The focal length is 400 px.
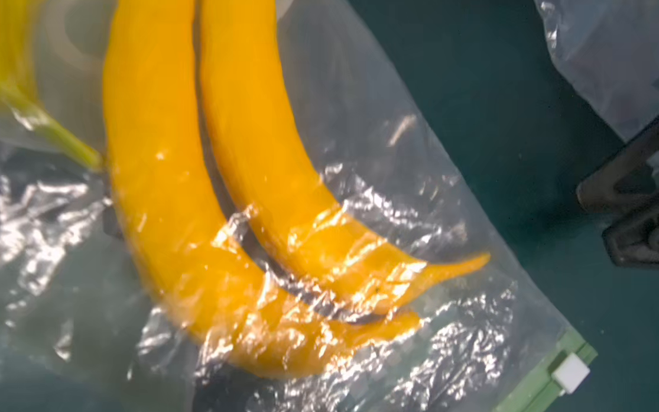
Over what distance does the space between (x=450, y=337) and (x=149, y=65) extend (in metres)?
0.15

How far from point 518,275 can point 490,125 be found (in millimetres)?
68

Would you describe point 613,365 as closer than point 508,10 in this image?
Yes

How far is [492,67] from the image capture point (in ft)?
0.68

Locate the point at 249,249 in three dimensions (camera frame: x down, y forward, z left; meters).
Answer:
(0.014, 0.134, 0.027)

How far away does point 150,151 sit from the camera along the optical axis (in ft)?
0.40

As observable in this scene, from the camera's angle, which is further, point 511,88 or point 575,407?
point 511,88

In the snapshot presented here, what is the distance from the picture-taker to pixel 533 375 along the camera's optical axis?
0.18 m

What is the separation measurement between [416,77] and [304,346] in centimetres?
12.8

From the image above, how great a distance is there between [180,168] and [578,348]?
0.19 m

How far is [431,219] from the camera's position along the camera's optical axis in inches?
7.05

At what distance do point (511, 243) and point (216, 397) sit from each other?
0.464 ft

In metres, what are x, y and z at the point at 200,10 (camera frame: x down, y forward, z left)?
(-0.068, 0.140, 0.048)

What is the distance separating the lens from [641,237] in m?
0.16

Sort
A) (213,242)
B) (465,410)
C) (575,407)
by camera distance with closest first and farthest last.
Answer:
(213,242) → (465,410) → (575,407)

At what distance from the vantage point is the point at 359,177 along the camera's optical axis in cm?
17.2

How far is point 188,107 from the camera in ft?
0.42

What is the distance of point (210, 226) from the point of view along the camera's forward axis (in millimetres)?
124

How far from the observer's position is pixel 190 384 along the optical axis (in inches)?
5.33

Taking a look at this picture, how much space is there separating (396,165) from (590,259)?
0.11 meters

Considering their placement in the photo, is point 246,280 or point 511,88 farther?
point 511,88

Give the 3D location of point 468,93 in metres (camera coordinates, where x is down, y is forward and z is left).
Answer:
(-0.053, 0.200, -0.069)

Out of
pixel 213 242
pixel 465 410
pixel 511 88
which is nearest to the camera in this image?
pixel 213 242
